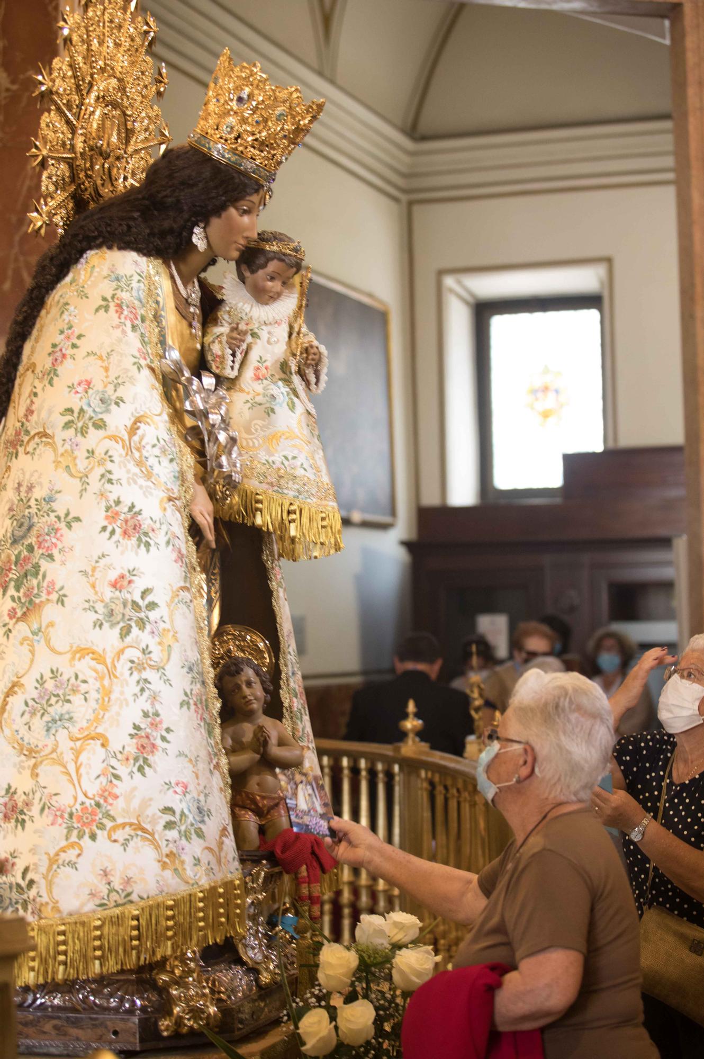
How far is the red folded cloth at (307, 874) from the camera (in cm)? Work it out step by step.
Endpoints: (262, 837), (320, 918)
True size ≈ 31.3 cm
Size in pixels = √((320 − 262)² + (918 − 837)²) = 100 px
Focal length ≈ 1240 px
Distance = focal length × true size / size in pixels = 1240 × 31.3 / 100 = 388.1 cm
